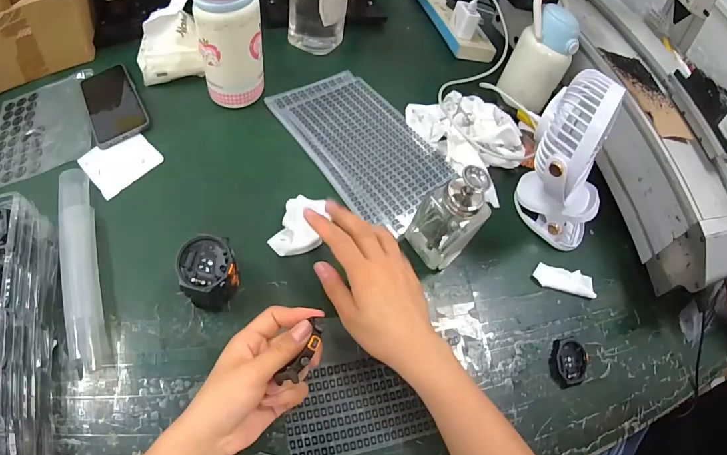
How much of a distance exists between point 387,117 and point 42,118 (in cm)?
48.9

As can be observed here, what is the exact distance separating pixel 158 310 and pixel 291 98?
1.040ft

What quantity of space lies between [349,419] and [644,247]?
45.6 cm

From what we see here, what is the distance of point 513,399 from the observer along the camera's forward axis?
0.38 metres

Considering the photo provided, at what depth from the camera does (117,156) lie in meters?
0.42

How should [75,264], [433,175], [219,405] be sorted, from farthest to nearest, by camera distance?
1. [433,175]
2. [75,264]
3. [219,405]

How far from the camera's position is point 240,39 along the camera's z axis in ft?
1.31

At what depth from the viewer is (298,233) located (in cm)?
41.2

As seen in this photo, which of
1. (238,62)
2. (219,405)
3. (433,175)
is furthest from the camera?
(433,175)

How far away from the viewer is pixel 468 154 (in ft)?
1.66

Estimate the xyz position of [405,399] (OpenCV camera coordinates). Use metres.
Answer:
(0.045, 0.158, 0.358)

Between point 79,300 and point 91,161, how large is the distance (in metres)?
0.20

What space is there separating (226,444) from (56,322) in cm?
22.2

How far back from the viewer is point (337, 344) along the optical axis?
379 millimetres

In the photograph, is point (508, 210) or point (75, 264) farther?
point (508, 210)

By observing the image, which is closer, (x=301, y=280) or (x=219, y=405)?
(x=219, y=405)

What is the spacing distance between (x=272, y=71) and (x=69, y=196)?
15.99 inches

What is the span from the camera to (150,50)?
1.503 ft

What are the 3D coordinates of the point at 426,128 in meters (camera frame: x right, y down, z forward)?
(0.087, -0.130, 0.527)

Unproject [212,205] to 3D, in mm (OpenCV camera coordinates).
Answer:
(-162, -25, 421)

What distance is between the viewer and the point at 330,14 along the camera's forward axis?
519mm

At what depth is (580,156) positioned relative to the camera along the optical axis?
0.35 meters

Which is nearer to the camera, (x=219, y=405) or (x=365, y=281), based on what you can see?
(x=219, y=405)
